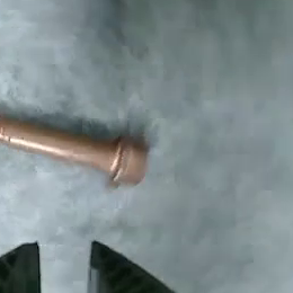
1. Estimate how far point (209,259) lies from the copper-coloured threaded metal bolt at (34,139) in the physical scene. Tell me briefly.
85 mm
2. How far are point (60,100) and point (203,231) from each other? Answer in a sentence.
It's about 76 mm.
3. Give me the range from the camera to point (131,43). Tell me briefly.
Somewhere near 169 mm.
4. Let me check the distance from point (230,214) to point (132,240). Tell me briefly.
Looks like 38 mm.
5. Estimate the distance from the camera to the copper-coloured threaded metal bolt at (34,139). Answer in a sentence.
The copper-coloured threaded metal bolt at (34,139) sits about 173 mm away.
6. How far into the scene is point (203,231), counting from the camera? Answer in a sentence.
The depth is 200 mm.
